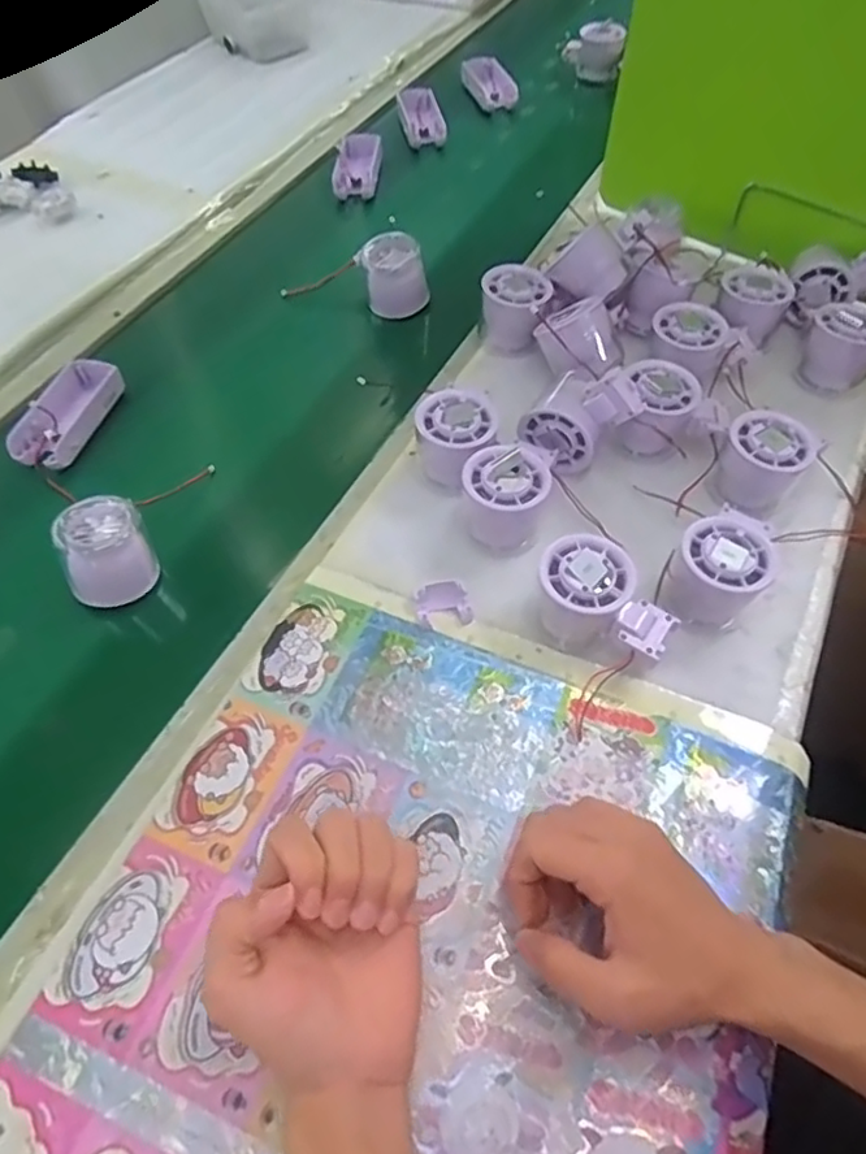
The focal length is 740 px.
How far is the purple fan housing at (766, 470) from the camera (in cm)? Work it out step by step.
Endpoints: (792, 418), (724, 502)
Actual span ≈ 7.8 cm
Span in the image = sqrt((792 - 724)^2 + (502 - 418)^2) = 108 px
Distance = focal length * actual span / span in the image = 740 * 7.8 / 108 = 53.4 cm
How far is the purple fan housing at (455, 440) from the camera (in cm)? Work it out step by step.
Endpoints: (455, 388), (455, 489)
Actual span ≈ 7.5 cm
Span in the image = 489 - 388 = 101 px
Distance = focal length * actual span / span in the image = 740 * 7.5 / 101 = 55.0 cm
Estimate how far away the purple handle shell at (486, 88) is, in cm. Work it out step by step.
Endpoints: (470, 58), (509, 110)
Actual span ≈ 8.6 cm
Span in the image = sqrt((509 - 470)^2 + (110 - 58)^2) = 65 px
Distance = focal length * actual span / span in the image = 740 * 8.6 / 65 = 97.9 cm
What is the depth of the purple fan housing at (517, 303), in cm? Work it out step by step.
Endpoints: (515, 264), (515, 353)
Actual span ≈ 7.8 cm
Span in the image = 353 - 264 = 89 px
Distance = focal length * actual span / span in the image = 740 * 7.8 / 89 = 64.9 cm
